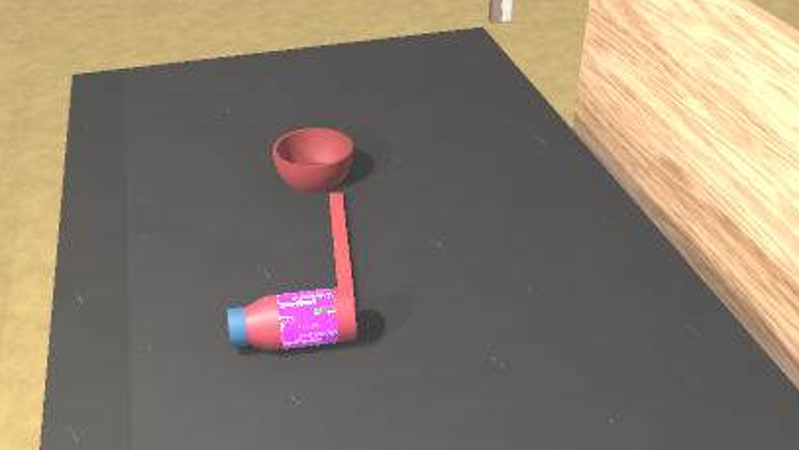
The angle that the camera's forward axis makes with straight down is 56 deg.
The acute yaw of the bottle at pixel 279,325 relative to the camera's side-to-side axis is 11 deg.
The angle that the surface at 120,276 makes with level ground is 0 deg.
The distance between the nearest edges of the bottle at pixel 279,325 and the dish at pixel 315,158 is 7.3 in.
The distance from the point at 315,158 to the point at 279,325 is 11.9 in.
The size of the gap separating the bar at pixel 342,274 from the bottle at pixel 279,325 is 0.5 in.
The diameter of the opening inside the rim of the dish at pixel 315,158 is 2.9 in.
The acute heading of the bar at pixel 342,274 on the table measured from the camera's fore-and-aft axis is 7 deg.
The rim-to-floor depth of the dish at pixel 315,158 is 1.3 in.
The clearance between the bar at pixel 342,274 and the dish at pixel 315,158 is 0.4 in.
